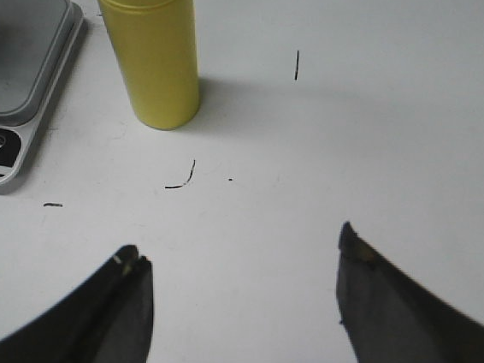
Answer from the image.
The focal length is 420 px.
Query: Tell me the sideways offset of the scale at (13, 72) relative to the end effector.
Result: 195mm left
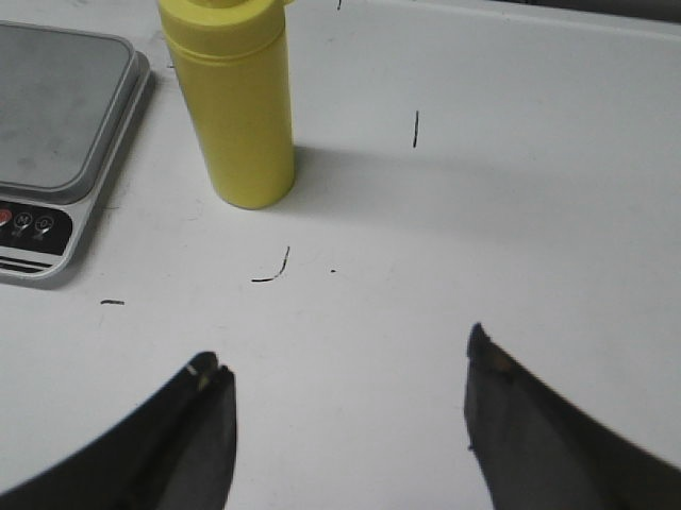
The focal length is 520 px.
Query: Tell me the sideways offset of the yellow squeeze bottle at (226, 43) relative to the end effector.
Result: 58mm left
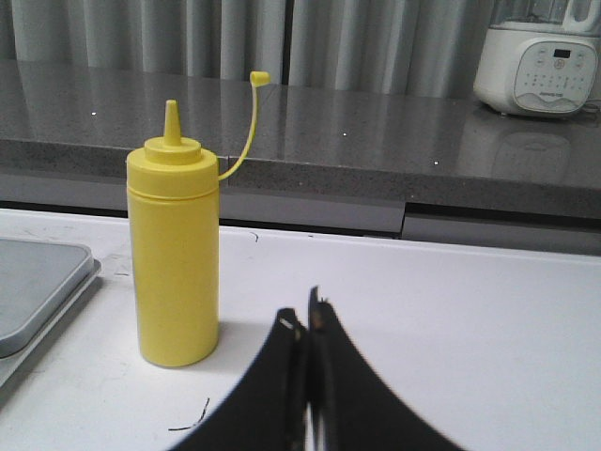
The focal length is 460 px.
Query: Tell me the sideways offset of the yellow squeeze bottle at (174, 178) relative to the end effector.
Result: 85mm left
